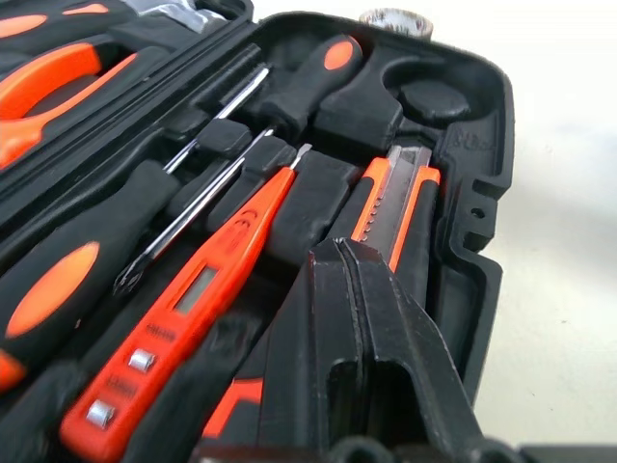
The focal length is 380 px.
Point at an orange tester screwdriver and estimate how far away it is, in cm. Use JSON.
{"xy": [178, 317], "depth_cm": 10.5}
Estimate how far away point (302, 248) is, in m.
0.124
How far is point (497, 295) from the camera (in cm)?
11.3
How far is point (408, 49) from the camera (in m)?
0.204
